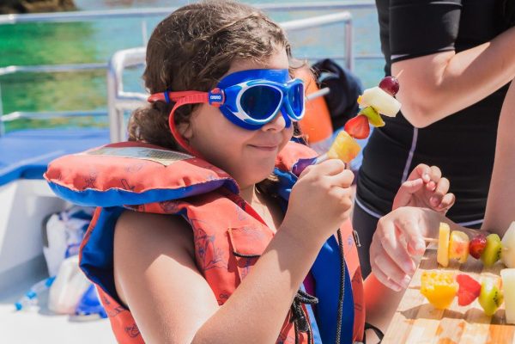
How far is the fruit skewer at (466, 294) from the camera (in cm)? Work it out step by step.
Edges: (419, 287), (503, 297)
Actual size ≈ 8.9 cm
Size in pixels = √((503 - 419)² + (297 - 287)²) = 85 px
Focal length ≈ 1200 px
Depth = focal length · actual size / size in pixels = 1200 · 8.9 / 85 = 125.6 cm
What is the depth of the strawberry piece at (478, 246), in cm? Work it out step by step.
Edges: (477, 235), (477, 259)
Actual size ≈ 2.7 cm
Size in pixels = 259 - 235 = 24 px
Depth = focal length · actual size / size in pixels = 1200 · 2.7 / 24 = 135.0 cm
